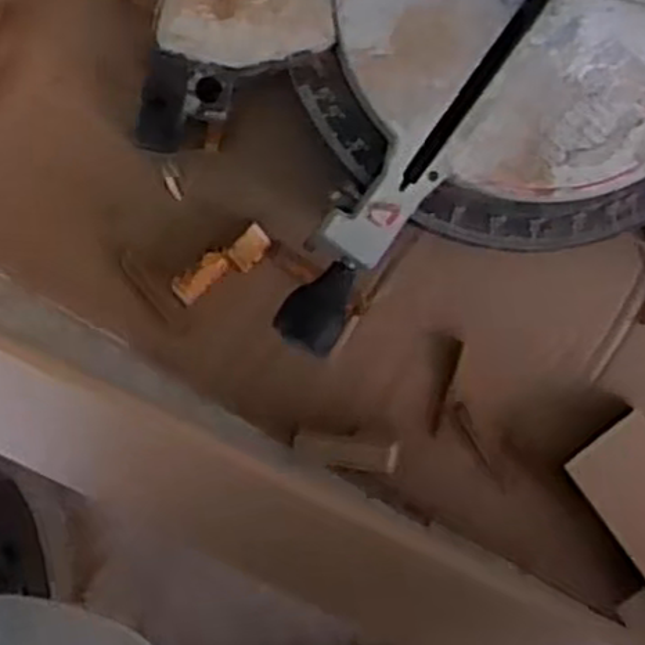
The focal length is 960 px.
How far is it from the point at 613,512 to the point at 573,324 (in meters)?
0.127

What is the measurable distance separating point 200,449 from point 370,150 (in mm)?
206

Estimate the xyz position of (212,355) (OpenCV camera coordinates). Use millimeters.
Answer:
(-74, 21, 636)

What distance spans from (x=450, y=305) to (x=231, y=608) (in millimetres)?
256

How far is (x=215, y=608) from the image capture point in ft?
2.208

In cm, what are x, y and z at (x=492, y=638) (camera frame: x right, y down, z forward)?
(9.0, 17.1, 54.9)

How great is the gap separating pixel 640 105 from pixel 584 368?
17.4cm

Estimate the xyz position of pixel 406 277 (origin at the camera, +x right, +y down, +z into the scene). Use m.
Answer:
(0.054, -0.031, 0.645)

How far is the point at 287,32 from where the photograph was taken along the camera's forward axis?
547mm

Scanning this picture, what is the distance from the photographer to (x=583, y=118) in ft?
1.887

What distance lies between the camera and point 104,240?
61.5 cm

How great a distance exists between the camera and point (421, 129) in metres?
0.562

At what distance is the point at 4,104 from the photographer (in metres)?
0.597

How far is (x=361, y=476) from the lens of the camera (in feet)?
2.138

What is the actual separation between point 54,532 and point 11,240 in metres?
0.194

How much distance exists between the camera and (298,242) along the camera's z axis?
620mm

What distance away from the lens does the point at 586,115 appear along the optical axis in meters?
0.576

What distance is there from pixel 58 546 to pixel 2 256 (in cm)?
19.3
